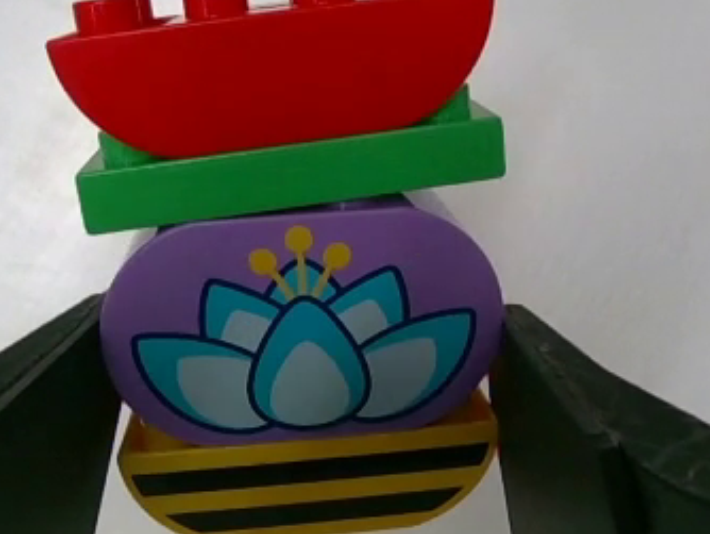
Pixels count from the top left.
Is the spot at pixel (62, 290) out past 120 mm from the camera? yes
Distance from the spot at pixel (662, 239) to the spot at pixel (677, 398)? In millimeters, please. 60 mm
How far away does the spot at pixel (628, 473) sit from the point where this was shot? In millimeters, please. Around 80 mm.
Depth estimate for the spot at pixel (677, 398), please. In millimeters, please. 314 mm.
